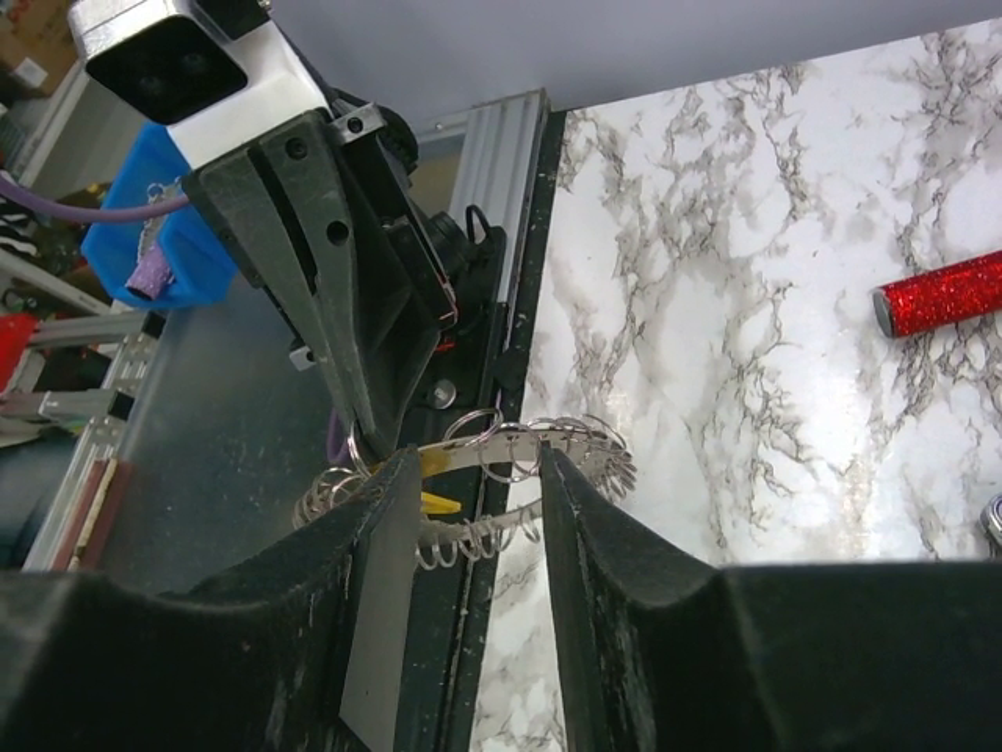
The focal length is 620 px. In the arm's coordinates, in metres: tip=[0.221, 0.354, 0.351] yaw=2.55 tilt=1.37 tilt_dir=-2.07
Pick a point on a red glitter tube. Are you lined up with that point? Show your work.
Red glitter tube: at (962, 290)
Going straight down, the gripper lands at: (681, 612)
Gap right in the image ~ 0.215 m
Gap up in the image ~ 0.187 m
Image right, in the arm's axes = (cos(yaw), sin(yaw)) = (cos(2.55), sin(2.55)) = (-0.830, 0.558)
Image up, in the arm's axes = (-sin(yaw), cos(yaw)) = (-0.558, -0.830)
Move = gap right * image right + gap up * image up = 0.215 * (-0.830, 0.558) + 0.187 * (-0.558, -0.830) = (-0.283, -0.035) m
Target = tip + move = (0.221, 0.354) + (-0.283, -0.035) = (-0.062, 0.319) m
Distance to move = sqrt((-0.283)**2 + (-0.035)**2) = 0.285 m
Lined up (within 0.02 m)? 0.285 >= 0.02, so no
